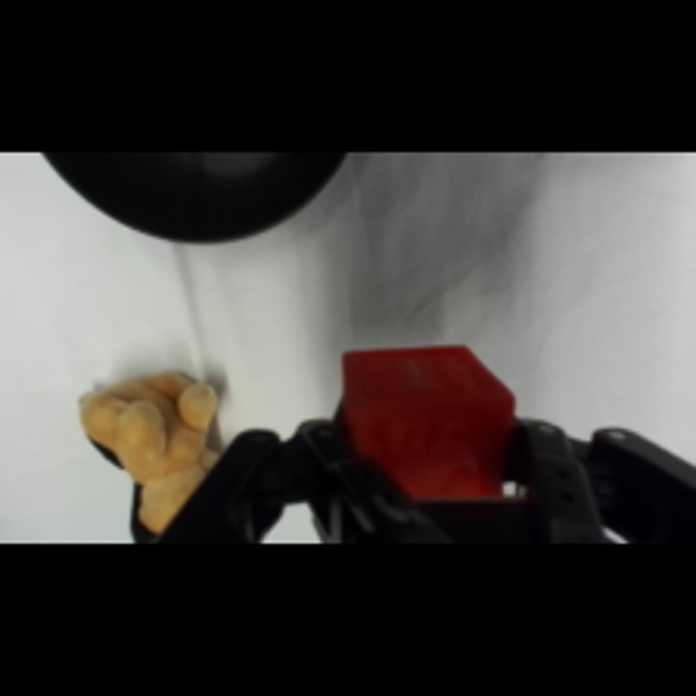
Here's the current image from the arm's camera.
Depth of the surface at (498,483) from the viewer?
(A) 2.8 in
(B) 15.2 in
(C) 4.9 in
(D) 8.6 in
C
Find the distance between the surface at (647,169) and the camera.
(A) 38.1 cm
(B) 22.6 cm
B
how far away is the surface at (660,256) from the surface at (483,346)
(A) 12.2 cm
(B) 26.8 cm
A
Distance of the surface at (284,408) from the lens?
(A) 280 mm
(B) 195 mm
A
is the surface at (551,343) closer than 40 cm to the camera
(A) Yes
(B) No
A
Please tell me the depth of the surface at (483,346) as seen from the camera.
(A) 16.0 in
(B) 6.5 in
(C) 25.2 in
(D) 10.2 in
D
